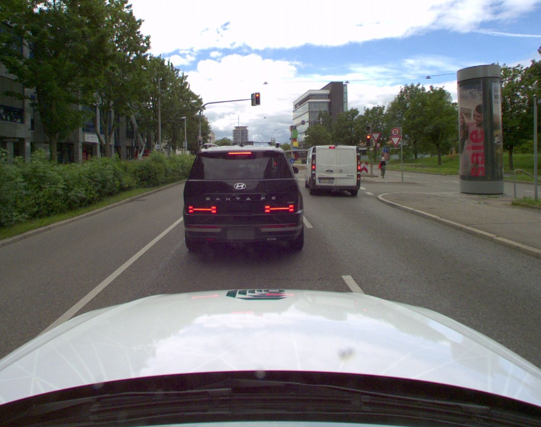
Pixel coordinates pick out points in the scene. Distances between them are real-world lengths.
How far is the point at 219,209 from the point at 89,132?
32.7m

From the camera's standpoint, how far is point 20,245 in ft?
22.5

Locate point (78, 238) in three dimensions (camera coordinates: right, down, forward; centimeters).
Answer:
(-387, 49, 713)

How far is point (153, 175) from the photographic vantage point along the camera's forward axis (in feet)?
58.4

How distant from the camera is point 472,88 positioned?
1334 centimetres

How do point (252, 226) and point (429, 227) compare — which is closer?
point (252, 226)

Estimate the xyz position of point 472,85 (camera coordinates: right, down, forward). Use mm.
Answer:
(7594, -4792, 13326)

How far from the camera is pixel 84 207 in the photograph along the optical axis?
11498 millimetres

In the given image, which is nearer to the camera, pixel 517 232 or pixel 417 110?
pixel 517 232

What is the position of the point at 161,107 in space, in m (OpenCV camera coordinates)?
(-13.31, -12.58, 41.11)

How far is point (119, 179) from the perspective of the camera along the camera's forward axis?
14.6 metres

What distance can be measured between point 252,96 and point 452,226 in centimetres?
2237

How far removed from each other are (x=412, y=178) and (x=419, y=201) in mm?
17284

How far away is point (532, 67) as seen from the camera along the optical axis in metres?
32.8

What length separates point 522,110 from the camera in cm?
3389

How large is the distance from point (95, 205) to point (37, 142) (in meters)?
22.7

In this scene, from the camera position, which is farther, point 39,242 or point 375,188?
point 375,188

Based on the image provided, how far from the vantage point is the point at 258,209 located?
511cm

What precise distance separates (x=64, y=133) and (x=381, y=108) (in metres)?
51.5

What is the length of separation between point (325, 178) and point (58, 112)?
16.2 meters

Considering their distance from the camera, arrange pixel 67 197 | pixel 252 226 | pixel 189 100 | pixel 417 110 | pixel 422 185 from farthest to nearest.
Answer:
1. pixel 189 100
2. pixel 417 110
3. pixel 422 185
4. pixel 67 197
5. pixel 252 226

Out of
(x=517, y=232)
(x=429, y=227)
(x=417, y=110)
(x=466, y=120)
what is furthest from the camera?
(x=417, y=110)

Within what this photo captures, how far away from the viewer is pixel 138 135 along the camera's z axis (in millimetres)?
41079
